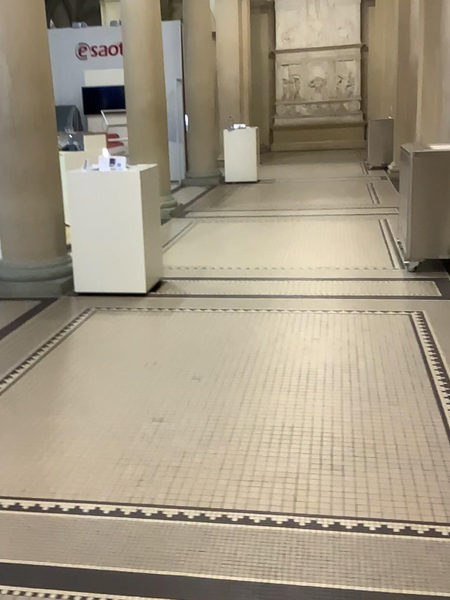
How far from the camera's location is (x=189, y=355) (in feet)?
15.0

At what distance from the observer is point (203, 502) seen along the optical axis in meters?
2.93

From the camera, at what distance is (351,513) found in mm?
2824

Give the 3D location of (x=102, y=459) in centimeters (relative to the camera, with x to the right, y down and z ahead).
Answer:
(-52, 68, 329)

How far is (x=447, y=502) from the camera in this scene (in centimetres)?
287

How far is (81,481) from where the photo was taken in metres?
3.12

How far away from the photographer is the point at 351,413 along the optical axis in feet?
12.1

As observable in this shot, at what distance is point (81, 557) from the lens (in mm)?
2597

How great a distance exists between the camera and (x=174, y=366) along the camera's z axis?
14.4 feet

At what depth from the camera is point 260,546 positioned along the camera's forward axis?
2641 millimetres

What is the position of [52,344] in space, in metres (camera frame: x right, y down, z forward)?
(-1.09, 0.29, 4.84)

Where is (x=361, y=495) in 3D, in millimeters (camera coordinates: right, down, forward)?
(511, 735, 2944)
